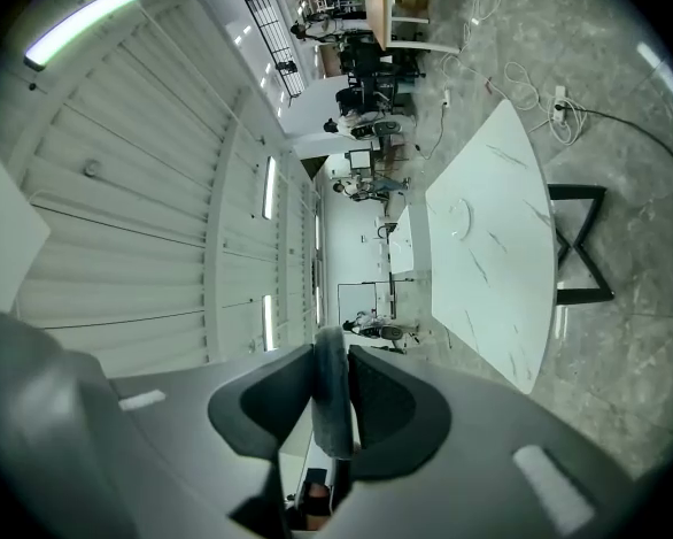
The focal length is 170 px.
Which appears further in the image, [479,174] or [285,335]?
[285,335]

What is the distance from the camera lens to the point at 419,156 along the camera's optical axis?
8.518 feet

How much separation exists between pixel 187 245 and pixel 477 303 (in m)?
2.427

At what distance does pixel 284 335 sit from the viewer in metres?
3.765

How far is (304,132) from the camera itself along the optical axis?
136.35 inches

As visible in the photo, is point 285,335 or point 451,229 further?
point 285,335

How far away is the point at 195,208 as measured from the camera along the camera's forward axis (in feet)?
5.415

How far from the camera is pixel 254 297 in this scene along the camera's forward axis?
2.872 metres

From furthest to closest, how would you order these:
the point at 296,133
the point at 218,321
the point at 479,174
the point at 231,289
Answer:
the point at 296,133 → the point at 231,289 → the point at 218,321 → the point at 479,174

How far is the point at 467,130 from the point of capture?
3.959 feet

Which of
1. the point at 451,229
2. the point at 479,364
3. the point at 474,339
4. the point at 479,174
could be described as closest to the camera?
the point at 479,174

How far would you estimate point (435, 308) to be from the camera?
2.923 ft

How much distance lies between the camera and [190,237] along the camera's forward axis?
1599 millimetres

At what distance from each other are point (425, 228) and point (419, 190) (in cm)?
149.8

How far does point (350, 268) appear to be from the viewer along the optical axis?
5295 mm

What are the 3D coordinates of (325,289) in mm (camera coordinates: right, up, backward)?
(-340, -608, -5372)

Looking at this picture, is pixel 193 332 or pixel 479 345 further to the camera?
pixel 193 332

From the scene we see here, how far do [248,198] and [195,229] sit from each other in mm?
1283

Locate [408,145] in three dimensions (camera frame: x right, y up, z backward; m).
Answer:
(1.523, 2.603, -3.027)

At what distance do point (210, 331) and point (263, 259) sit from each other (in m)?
1.748

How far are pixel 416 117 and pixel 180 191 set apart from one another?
373.5 cm

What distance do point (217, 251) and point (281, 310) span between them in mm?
2257

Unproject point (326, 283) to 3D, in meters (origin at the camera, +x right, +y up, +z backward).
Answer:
(-0.304, -0.429, -5.376)
